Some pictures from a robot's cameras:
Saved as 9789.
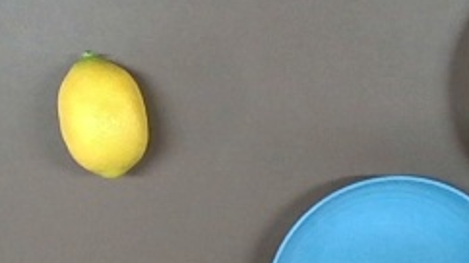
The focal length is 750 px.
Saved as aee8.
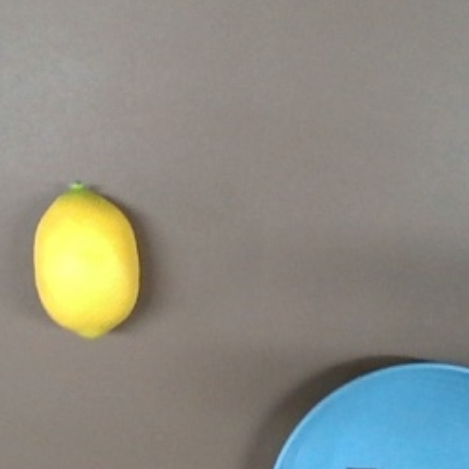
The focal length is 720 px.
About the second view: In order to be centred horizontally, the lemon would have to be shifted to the right.
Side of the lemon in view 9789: left.
